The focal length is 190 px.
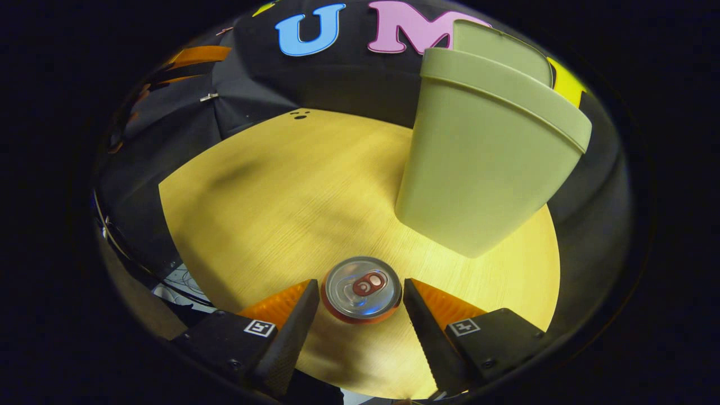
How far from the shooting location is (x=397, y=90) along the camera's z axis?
0.450 m

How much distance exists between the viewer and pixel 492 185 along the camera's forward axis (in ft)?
0.521

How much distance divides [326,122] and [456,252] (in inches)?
24.55

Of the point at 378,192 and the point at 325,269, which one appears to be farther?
the point at 378,192

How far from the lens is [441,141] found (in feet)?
0.549

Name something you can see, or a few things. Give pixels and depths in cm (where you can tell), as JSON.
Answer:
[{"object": "upright pop can", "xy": [361, 288]}, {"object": "worktop", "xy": [281, 191], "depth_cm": 34.0}, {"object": "open-lidded garbage bin", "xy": [478, 163], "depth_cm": 15.5}]

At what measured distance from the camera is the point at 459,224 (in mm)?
225

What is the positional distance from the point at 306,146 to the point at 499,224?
491 mm

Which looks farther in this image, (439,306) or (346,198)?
(346,198)

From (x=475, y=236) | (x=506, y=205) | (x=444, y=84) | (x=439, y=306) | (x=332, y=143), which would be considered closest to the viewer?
(x=439, y=306)

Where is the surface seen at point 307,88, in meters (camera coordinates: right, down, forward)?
(-0.223, -0.584, 0.583)

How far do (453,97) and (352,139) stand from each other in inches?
16.19

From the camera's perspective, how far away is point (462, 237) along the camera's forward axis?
0.235 m

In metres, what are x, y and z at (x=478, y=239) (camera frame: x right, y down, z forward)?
(0.172, 0.051, 0.216)

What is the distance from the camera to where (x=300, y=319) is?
3.52 inches

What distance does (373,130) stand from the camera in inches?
21.82

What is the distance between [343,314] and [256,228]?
0.779ft

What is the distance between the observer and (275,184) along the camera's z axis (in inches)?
13.95
